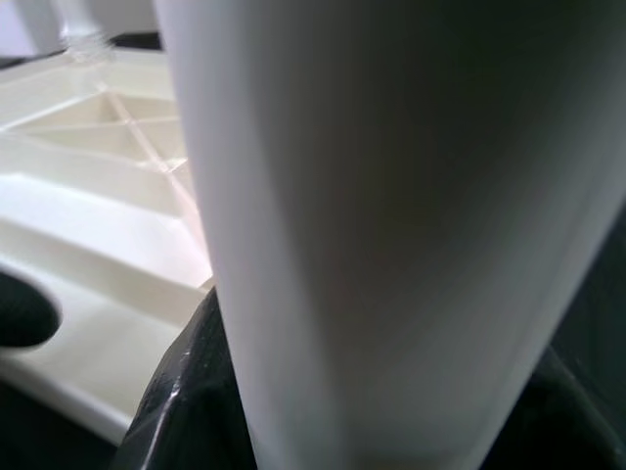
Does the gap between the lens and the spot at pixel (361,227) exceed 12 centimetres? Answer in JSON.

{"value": false}

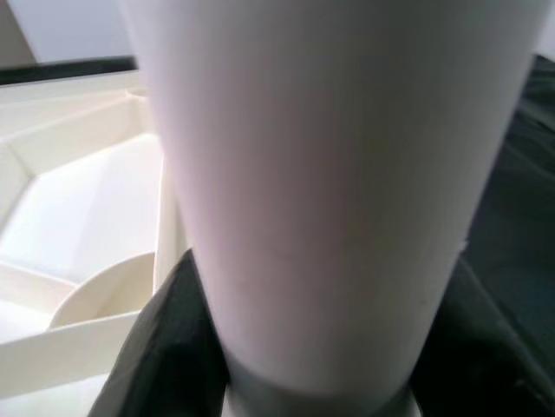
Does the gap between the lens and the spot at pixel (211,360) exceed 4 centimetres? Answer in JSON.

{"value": true}

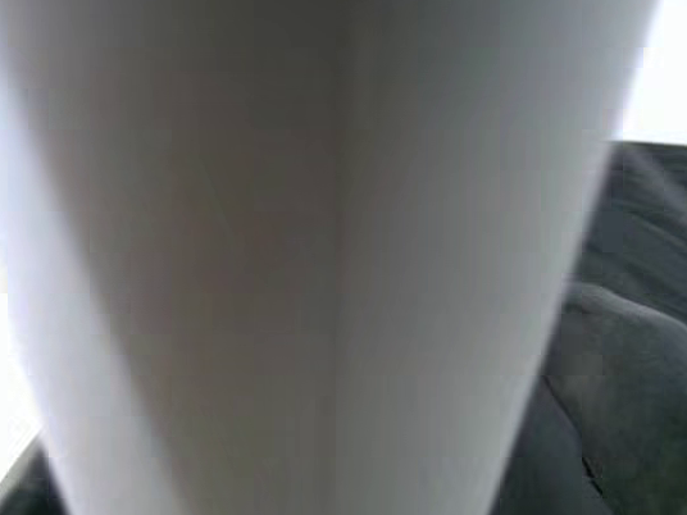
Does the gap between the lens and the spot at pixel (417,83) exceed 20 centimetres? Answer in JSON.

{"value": false}

